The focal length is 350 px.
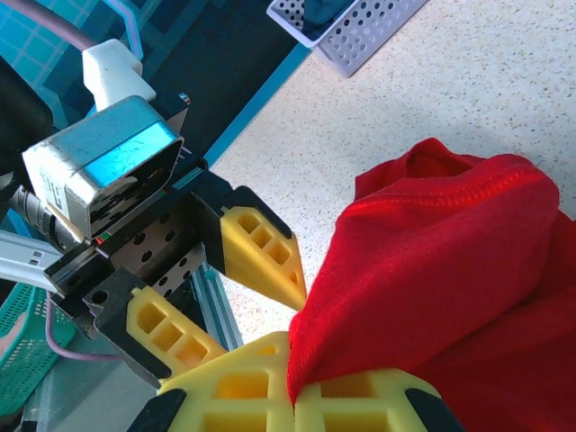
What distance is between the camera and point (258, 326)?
434mm

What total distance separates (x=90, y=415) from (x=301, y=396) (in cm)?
70.4

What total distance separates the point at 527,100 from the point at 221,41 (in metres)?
0.528

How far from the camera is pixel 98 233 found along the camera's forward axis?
0.152 m

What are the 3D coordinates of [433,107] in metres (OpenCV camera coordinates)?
(0.166, -0.130, 0.405)

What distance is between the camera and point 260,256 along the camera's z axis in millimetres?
178

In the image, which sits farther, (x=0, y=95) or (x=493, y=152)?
(x=493, y=152)

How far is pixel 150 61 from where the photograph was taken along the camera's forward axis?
632 millimetres

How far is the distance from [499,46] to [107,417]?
751 mm

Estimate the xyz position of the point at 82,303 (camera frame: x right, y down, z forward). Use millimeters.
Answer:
(-96, 39, 162)

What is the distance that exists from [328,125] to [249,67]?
287 millimetres

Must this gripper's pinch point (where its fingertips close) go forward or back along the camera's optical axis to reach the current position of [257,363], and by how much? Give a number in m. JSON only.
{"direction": "back", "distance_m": 0.020}

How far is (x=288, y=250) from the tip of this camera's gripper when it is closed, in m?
0.093

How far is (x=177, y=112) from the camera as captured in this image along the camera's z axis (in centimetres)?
13.2

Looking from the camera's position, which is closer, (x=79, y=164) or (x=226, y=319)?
(x=79, y=164)

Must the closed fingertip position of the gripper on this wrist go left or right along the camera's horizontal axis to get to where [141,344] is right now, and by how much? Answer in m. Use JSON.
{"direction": "left", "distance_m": 0.060}

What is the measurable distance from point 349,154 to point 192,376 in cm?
42.1

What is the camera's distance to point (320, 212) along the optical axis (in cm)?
44.8

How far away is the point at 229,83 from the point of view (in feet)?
2.316

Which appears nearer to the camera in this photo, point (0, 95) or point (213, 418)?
point (213, 418)

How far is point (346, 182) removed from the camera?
44.2cm

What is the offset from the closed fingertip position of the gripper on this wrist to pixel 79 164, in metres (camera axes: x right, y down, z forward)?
(-0.066, -0.052, 0.015)

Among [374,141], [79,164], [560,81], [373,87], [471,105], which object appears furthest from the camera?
[373,87]

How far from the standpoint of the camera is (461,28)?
428 mm

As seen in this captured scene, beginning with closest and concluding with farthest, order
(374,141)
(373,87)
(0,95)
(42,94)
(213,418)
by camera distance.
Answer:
(213,418) → (0,95) → (374,141) → (373,87) → (42,94)

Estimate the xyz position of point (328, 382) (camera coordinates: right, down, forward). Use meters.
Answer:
(0.008, 0.033, 0.071)

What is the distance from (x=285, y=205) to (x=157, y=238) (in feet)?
1.084
